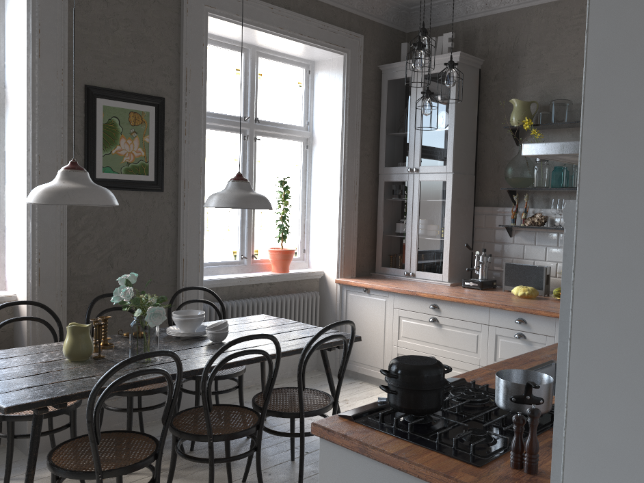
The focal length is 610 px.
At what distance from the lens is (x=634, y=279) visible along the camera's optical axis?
42.3 inches

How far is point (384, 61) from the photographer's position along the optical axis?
5539 millimetres

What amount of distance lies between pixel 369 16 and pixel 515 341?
3097 mm

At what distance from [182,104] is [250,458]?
2.31 m

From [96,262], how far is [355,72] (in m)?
2.73

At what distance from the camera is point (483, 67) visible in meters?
5.14

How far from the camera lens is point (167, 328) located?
3.44 meters

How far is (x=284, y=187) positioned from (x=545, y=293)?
2.27 meters

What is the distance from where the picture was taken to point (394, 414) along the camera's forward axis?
1850 mm

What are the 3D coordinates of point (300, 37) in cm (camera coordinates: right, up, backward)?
(-17, 161, -479)

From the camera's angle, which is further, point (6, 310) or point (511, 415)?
point (6, 310)

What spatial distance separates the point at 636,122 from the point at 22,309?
3477 mm

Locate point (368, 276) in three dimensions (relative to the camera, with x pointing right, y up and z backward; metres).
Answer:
(0.42, -0.32, -5.45)

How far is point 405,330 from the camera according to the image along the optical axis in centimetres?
474

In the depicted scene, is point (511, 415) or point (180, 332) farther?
point (180, 332)

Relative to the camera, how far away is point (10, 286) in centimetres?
373

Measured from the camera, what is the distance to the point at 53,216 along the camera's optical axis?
3.59 m

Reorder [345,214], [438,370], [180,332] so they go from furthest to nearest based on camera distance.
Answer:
[345,214] > [180,332] > [438,370]

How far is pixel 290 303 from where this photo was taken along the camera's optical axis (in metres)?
5.12

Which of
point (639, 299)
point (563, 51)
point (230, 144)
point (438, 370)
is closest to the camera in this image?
point (639, 299)

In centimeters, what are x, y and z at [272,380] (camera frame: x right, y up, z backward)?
(-23, -66, -287)

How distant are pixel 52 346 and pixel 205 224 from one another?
19.3 ft

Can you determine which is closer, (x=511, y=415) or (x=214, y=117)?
(x=511, y=415)
